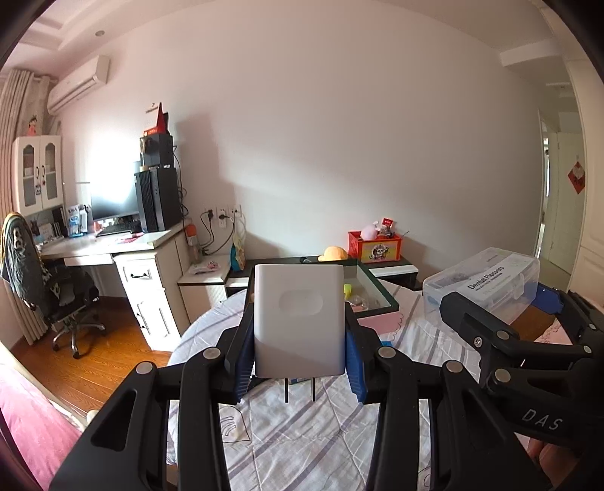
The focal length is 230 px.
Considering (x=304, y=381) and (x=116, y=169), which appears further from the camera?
(x=116, y=169)

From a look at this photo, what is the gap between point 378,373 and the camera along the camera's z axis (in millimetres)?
67

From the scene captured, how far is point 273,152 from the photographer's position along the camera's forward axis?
4.620 feet

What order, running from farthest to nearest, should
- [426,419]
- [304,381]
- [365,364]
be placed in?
1. [304,381]
2. [426,419]
3. [365,364]

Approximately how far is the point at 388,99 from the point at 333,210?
945 mm

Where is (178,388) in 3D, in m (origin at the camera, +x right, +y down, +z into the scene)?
(-0.040, 0.048, 0.061)

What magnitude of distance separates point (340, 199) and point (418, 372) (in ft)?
5.02

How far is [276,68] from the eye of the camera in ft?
4.02

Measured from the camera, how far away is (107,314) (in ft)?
4.91

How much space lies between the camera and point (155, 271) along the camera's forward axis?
1.02m

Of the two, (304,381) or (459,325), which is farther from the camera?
(304,381)

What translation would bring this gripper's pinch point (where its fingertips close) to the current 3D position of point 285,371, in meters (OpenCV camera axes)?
(-0.004, 0.015, -0.045)

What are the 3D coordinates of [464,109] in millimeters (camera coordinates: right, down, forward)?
(1460, -1202, 1344)

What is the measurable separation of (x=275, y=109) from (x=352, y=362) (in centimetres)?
157.2

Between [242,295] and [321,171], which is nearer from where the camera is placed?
[242,295]

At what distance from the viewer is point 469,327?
0.272ft

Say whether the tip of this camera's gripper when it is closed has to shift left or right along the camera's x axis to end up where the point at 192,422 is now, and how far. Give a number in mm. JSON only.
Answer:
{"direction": "left", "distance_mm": 27}

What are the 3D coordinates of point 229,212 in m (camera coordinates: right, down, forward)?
(-0.448, -0.240, 1.501)

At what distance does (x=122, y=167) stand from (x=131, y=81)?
2.426 feet

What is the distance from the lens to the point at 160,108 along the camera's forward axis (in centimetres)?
104.4

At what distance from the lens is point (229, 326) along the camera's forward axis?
1.404 ft

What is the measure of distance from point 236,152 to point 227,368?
4.994 ft

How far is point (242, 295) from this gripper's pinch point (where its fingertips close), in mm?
441

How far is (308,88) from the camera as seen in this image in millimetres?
1289

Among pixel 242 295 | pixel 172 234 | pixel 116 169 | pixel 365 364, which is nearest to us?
pixel 365 364

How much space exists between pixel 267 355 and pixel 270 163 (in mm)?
1475

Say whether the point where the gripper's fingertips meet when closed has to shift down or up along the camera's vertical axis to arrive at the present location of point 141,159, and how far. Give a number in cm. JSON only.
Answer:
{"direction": "up", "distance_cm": 55.7}
